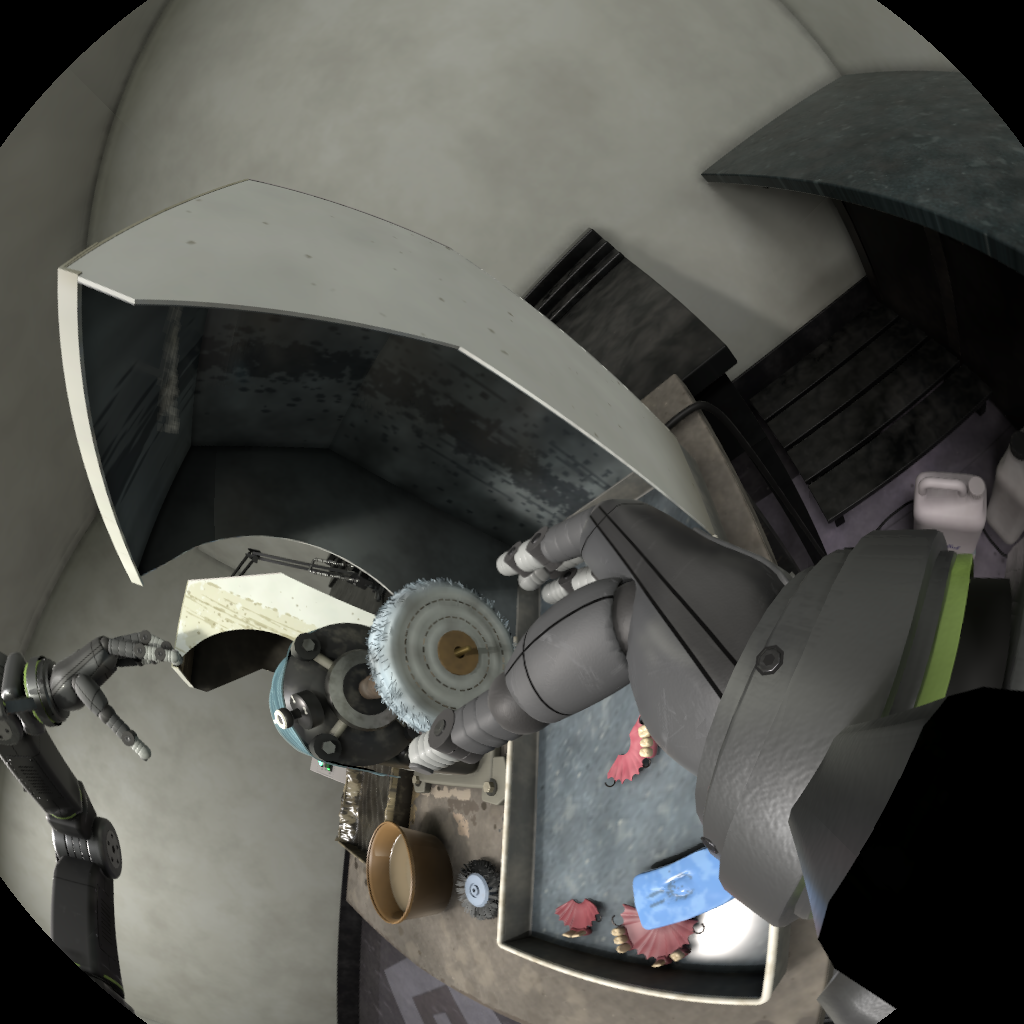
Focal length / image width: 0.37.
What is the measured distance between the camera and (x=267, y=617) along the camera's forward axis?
0.376 meters

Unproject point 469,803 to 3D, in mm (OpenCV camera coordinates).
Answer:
(-41, 284, 291)

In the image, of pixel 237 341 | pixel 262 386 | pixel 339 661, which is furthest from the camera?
pixel 339 661

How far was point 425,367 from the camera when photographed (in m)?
0.238

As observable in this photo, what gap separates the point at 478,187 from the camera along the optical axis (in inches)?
27.63

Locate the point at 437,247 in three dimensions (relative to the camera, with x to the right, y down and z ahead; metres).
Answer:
(-0.040, -0.141, 0.166)

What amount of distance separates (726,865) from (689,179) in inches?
45.54

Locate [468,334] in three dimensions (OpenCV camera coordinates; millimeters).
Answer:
(-16, -64, 126)

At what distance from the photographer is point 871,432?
2.146 ft

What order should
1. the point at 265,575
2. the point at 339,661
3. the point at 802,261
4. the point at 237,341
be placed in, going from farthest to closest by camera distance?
the point at 802,261 → the point at 265,575 → the point at 339,661 → the point at 237,341

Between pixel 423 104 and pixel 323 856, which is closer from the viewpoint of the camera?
pixel 423 104

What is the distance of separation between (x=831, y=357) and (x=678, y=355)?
95.8cm

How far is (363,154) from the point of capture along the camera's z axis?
23.89 inches

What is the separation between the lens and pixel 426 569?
298 millimetres

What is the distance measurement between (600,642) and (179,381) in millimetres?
229

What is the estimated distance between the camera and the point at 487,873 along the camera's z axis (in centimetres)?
21.2

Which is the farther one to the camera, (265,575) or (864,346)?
(864,346)

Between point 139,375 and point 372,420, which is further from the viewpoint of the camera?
point 372,420

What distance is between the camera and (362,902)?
31.1 centimetres

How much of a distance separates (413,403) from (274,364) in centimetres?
10.3

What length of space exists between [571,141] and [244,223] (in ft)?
3.222

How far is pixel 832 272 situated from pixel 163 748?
12.395 feet

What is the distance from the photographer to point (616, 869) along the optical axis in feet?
0.512
